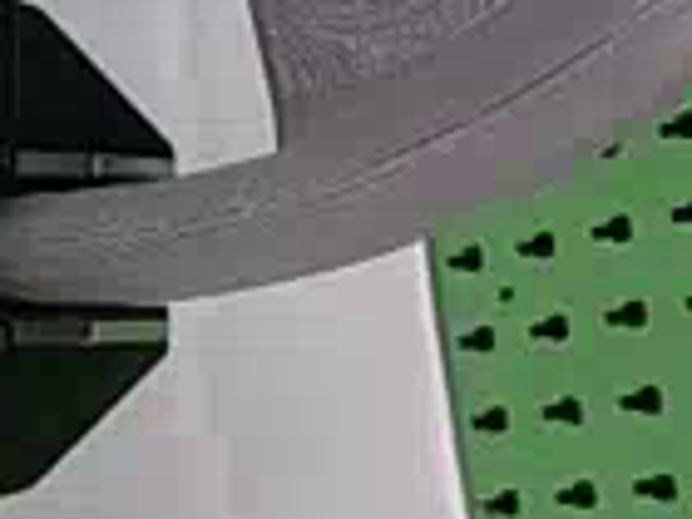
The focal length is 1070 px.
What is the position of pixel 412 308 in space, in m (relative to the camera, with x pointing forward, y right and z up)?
(0.653, 0.043, -0.030)

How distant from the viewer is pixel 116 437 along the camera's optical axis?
18.25 inches

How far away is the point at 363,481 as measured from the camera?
58.5 cm

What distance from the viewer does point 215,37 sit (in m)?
0.559

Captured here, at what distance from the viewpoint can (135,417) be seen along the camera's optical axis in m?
0.473

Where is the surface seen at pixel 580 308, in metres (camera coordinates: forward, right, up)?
(0.614, 0.137, -0.029)

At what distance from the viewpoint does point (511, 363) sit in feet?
2.098

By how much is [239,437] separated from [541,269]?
21.2 centimetres

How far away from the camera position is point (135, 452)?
0.469m

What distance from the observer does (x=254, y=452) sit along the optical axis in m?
0.523

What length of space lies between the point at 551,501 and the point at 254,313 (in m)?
0.214

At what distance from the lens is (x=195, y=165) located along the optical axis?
0.531 metres

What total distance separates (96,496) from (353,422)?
16.9 centimetres

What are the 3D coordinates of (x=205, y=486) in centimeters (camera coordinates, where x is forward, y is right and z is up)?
(49.6, -5.8, -10.0)

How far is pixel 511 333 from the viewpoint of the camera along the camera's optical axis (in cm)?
64.0
